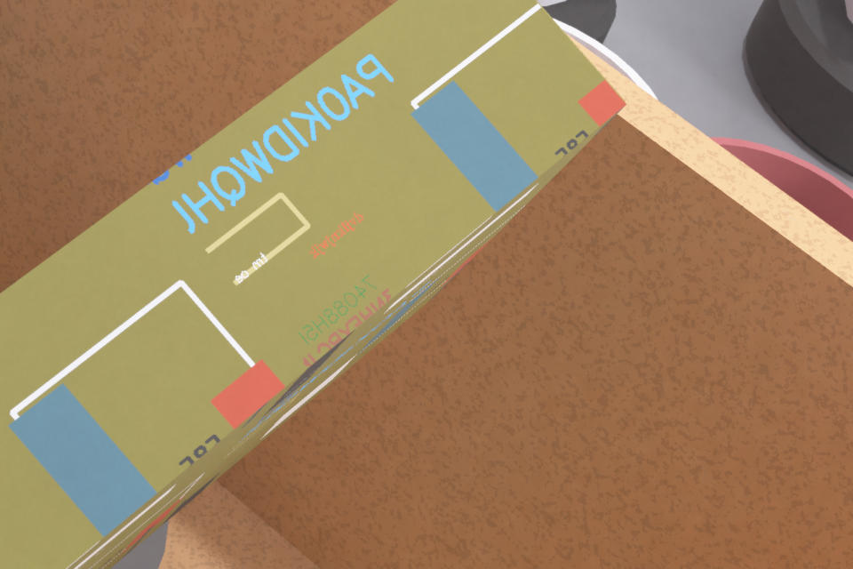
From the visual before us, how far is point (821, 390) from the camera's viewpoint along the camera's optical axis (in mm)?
457

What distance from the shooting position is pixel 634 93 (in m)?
0.467

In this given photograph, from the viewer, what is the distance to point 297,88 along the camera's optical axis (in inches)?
13.59

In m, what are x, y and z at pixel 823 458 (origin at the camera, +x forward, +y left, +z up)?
(0.464, -0.082, -0.036)

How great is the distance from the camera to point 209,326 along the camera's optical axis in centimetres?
32.6

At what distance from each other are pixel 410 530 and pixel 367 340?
0.157m

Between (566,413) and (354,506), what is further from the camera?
(354,506)

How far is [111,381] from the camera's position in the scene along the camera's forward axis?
0.318m

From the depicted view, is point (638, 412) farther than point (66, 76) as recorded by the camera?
No

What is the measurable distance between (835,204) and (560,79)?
26.7 cm

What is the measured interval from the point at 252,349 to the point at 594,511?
0.640 ft

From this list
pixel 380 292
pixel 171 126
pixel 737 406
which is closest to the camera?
pixel 380 292

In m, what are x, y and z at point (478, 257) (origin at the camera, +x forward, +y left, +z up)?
(0.497, -0.012, 0.006)

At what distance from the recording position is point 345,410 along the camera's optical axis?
54.1 centimetres

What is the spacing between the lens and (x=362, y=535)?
556 millimetres

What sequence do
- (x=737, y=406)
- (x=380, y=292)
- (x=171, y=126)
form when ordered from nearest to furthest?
(x=380, y=292)
(x=737, y=406)
(x=171, y=126)

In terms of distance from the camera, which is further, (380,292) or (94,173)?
(94,173)

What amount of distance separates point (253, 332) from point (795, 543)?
7.39 inches

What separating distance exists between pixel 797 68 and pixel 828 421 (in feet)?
1.117

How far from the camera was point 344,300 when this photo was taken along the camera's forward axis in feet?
1.100

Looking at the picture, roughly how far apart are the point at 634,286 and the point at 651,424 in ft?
0.108

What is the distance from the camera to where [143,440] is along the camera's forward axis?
12.48 inches

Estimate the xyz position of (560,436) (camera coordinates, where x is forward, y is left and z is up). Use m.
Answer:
(0.504, -0.030, -0.034)
